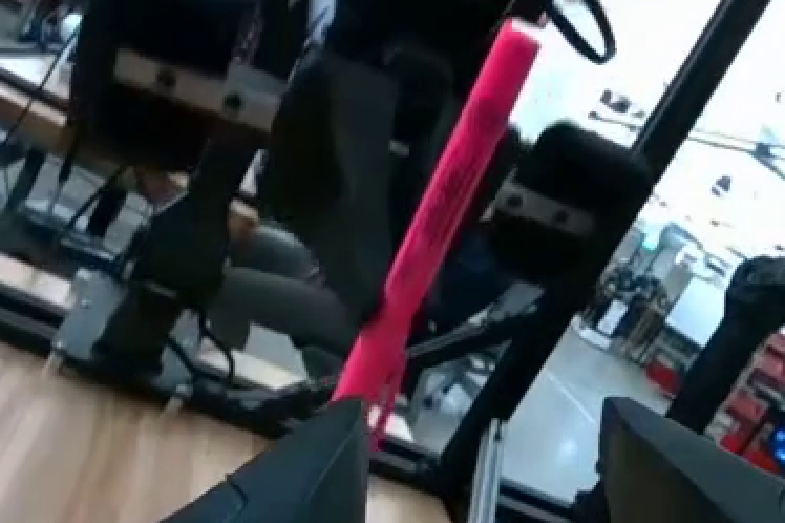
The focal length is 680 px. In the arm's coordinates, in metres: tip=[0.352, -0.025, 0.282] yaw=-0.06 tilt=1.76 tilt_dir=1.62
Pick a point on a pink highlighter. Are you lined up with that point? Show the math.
Pink highlighter: pixel (374, 368)
Going straight down, the gripper lands: below the image
Offset right in the image ≈ -0.021 m
Offset up in the image ≈ 0.056 m
Image right, in the arm's axes = (cos(yaw), sin(yaw)) = (cos(-0.06), sin(-0.06)) = (0.998, -0.060)
Image up, in the arm's axes = (-sin(yaw), cos(yaw)) = (0.060, 0.998)
Move = offset right × image right + offset up × image up = -0.021 × (0.998, -0.060) + 0.056 × (0.060, 0.998) = (-0.018, 0.057) m
New position = tip + move = (0.352, -0.025) + (-0.018, 0.057) = (0.334, 0.032) m
Length of the move = √((-0.018)² + 0.057²) = 0.060 m
Lined up (within 0.02 m)? 0.060 ≥ 0.02, so no
